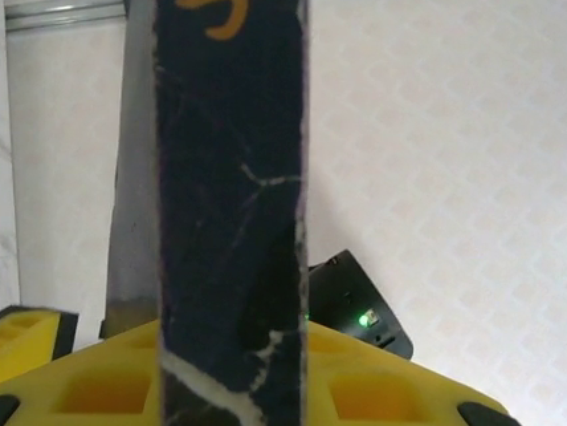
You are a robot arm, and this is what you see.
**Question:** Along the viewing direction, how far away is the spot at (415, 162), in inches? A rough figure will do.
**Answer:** 28

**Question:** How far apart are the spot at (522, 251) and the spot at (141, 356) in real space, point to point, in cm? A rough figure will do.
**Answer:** 73

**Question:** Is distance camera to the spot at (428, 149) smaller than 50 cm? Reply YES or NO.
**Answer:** NO

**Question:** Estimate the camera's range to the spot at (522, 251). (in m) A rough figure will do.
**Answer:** 0.72

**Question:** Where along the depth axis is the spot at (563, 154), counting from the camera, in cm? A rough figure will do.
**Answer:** 73

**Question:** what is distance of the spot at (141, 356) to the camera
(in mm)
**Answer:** 75

